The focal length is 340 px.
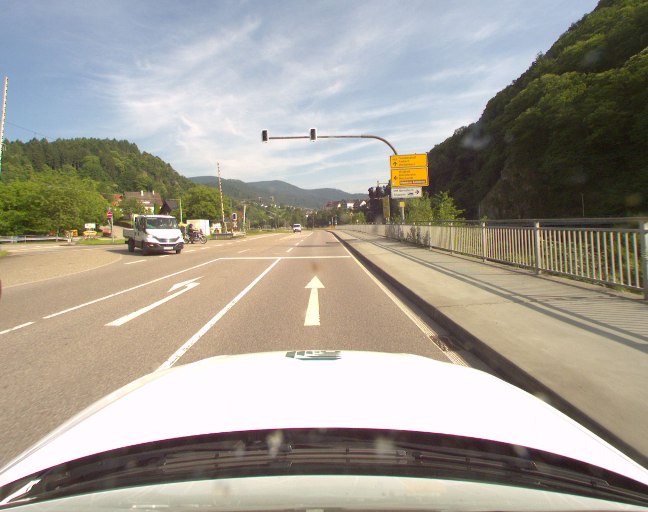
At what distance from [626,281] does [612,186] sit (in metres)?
99.4

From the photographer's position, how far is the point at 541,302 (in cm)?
547

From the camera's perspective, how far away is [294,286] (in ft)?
27.8

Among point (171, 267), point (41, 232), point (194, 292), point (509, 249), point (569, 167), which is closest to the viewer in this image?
point (194, 292)

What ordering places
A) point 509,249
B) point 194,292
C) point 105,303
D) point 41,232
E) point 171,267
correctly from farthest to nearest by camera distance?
1. point 41,232
2. point 171,267
3. point 509,249
4. point 194,292
5. point 105,303

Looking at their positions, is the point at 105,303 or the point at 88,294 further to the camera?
the point at 88,294

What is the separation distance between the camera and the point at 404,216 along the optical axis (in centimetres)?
2271

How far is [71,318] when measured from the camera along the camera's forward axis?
572cm

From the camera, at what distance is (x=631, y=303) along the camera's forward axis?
5147 millimetres

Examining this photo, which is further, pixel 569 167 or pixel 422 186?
pixel 569 167

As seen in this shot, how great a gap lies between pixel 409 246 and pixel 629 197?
247 feet

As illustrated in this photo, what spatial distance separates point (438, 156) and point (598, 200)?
8443 cm

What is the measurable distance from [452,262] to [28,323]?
1014cm

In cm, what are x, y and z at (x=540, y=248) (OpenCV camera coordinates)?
(473, -20, 764)

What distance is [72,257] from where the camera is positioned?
17.3 meters

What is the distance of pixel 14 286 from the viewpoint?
5901 mm

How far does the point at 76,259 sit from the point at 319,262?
12.1m

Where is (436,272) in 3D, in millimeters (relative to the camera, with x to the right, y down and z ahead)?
(2891, 385, 8924)

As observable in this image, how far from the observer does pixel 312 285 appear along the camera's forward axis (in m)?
8.51

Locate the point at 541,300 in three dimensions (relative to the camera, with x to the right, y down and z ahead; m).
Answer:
(3.47, 0.67, 5.66)

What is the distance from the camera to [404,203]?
2220cm

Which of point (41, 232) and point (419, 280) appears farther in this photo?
point (41, 232)

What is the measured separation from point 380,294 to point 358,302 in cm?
77
